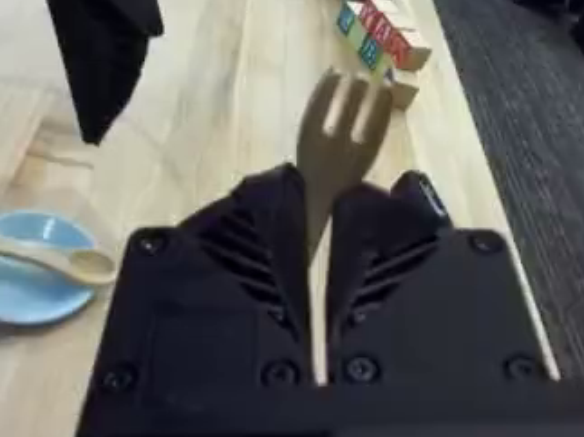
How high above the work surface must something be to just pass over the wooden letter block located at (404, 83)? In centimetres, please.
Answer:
~3.3 cm
